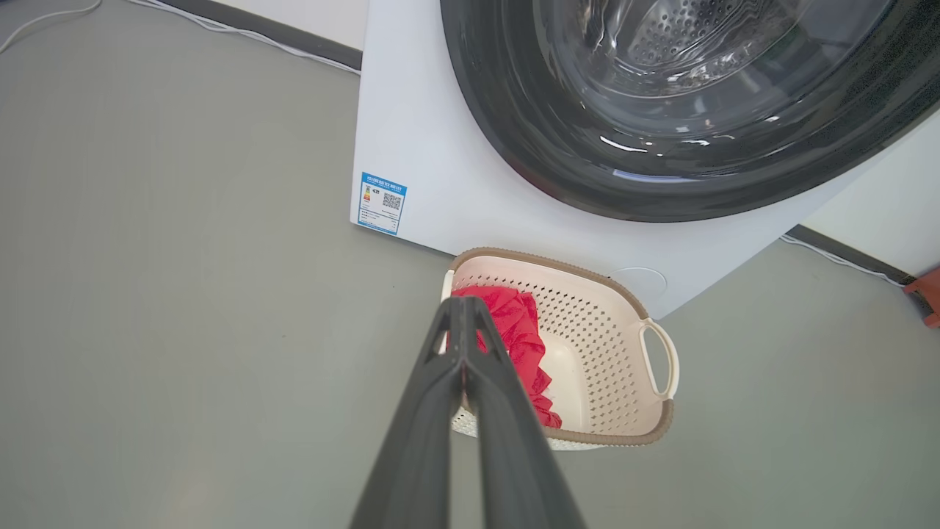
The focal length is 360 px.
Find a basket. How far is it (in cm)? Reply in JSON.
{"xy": [595, 345], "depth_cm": 57.0}
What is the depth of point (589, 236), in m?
0.545
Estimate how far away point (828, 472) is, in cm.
61.1
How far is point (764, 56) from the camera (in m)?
0.355
